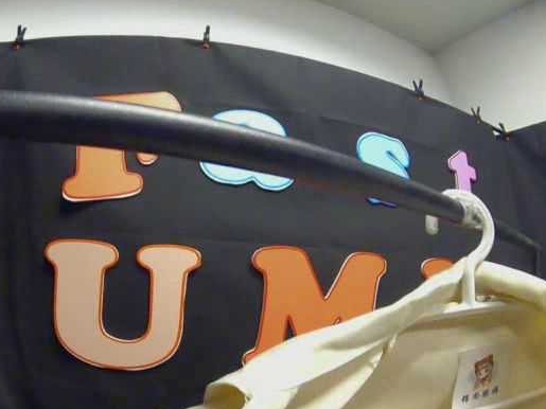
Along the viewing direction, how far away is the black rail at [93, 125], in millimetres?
89
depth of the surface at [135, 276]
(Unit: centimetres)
62.0
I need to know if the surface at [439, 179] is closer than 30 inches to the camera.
no
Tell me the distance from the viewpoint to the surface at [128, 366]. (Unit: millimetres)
557
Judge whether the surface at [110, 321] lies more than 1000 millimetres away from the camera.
no
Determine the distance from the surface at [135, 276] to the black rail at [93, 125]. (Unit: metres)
0.606
